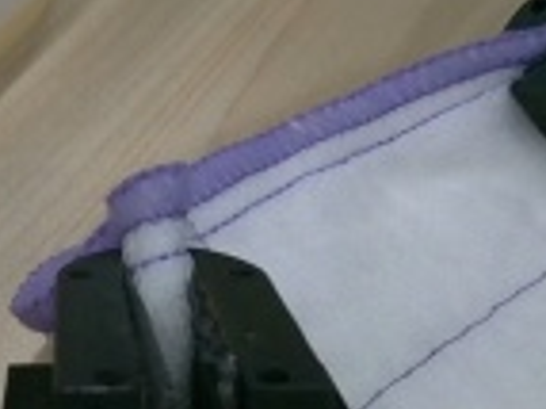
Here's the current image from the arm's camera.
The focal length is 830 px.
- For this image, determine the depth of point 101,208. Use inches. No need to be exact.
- 6 in.
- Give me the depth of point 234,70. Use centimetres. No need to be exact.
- Point 234,70 sits about 17 cm away.
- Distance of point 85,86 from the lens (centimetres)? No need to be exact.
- Approximately 16 cm.
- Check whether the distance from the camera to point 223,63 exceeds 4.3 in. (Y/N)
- Y
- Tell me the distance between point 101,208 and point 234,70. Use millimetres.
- Approximately 45 mm.
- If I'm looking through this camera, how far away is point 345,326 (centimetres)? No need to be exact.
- It's roughly 12 cm from the lens.
